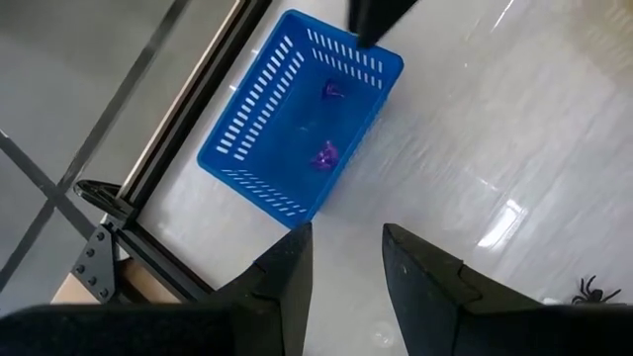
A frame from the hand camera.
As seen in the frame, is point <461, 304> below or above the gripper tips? below
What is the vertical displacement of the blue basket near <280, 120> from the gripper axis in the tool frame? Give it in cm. up: 0.5
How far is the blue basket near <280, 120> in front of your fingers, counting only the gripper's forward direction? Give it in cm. 21.7
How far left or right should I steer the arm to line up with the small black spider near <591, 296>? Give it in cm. right: 18.8
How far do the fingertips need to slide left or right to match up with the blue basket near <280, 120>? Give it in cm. left: 4.9
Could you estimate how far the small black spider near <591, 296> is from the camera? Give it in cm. 23.1
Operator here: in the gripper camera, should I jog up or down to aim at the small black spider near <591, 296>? down
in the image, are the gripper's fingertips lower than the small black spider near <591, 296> no
